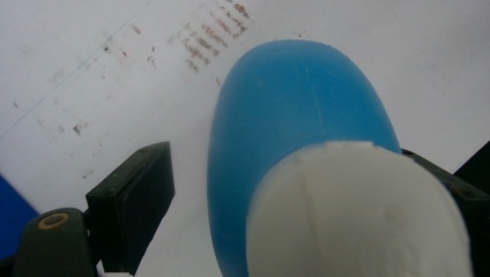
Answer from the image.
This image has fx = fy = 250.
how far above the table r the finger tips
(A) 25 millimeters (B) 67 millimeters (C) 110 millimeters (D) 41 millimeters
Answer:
C
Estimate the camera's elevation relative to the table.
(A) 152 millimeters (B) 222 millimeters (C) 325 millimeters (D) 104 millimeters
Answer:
B
